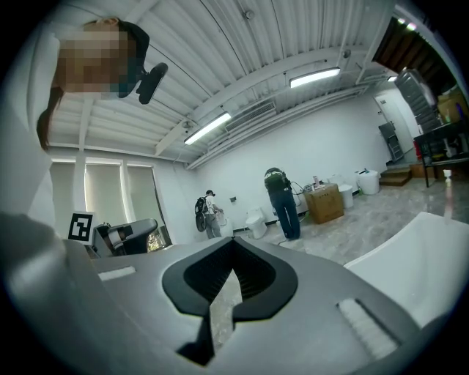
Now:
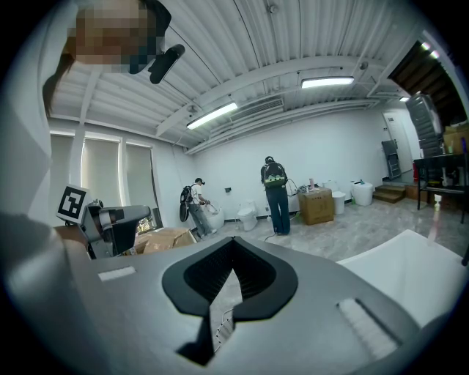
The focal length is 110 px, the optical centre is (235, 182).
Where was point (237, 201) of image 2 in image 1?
[243, 210]
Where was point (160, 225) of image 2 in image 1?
[169, 243]
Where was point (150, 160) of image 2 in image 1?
[153, 179]
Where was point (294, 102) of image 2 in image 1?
[286, 103]
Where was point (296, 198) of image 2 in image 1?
[303, 199]
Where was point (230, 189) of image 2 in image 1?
[235, 198]
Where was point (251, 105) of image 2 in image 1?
[244, 113]
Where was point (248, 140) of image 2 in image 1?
[246, 147]
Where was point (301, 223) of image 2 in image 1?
[312, 223]
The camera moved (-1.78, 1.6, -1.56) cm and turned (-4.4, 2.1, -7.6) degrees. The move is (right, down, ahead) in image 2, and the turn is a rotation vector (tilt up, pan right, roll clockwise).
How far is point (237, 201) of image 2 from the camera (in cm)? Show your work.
Match in image 1: (243, 210)
Lens distortion: small
Corrected for the turn = (243, 210) rotated by (4.4, -2.1, 7.6) degrees = (236, 202)
Shift in x = 236 - 237 = -1 px, too small to triangulate
Estimated depth ≈ 322.4 cm
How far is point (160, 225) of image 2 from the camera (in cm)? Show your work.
Match in image 1: (169, 243)
Lens distortion: too large to triangulate
Estimated depth ≈ 238.8 cm
